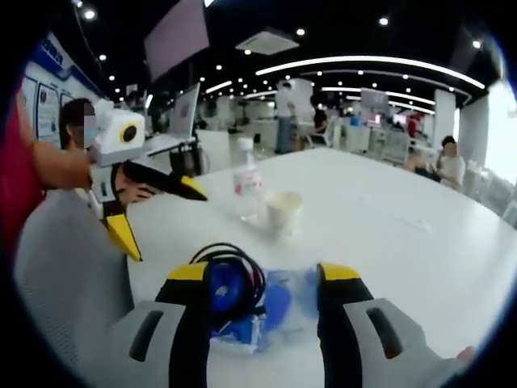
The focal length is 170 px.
[request] How wide does the cup measure? No need to be exact.
[reply] 59 mm
